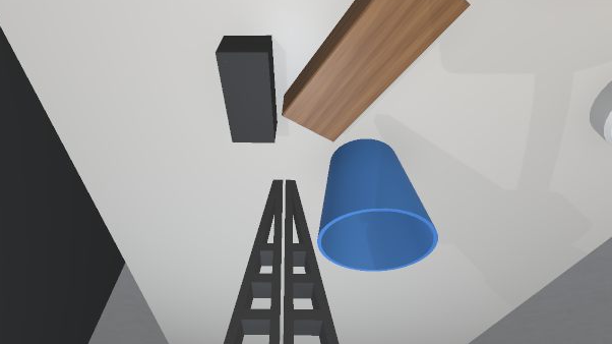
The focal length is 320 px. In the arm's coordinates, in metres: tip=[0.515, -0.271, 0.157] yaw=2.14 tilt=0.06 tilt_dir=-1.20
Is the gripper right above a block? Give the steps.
Block: pixel (248, 87)
Spot straight below the gripper: (297, 27)
Offset right in the picture ≈ -0.033 m
Offset up in the picture ≈ -0.036 m
Picture right, in the arm's axes = (cos(yaw), sin(yaw)) = (cos(2.14), sin(2.14)) = (-0.539, 0.842)
Picture up, in the arm's axes = (-sin(yaw), cos(yaw)) = (-0.842, -0.539)
Move = offset right × picture right + offset up × picture up = -0.033 × (-0.539, 0.842) + (-0.036) × (-0.842, -0.539) = (0.048, -0.008) m
Target = tip + move = (0.515, -0.271) + (0.048, -0.008) = (0.563, -0.279) m
Length of the move = √(0.048² + (-0.008)²) = 0.049 m
Lined up (within 0.02 m)? 0.049 ≥ 0.02, so no
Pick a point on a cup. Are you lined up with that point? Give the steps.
Cup: pixel (375, 233)
Spot straight below the gripper: (297, 27)
Offset right in the picture ≈ 0.080 m
Offset up in the picture ≈ -0.171 m
Picture right, in the arm's axes = (cos(yaw), sin(yaw)) = (cos(2.14), sin(2.14)) = (-0.539, 0.842)
Picture up, in the arm's axes = (-sin(yaw), cos(yaw)) = (-0.842, -0.539)
Move = offset right × picture right + offset up × picture up = 0.080 × (-0.539, 0.842) + (-0.171) × (-0.842, -0.539) = (0.101, 0.160) m
Target = tip + move = (0.515, -0.271) + (0.101, 0.160) = (0.616, -0.111) m
Length of the move = √(0.101² + 0.160²) = 0.189 m
Lined up (within 0.02 m)? 0.189 ≥ 0.02, so no
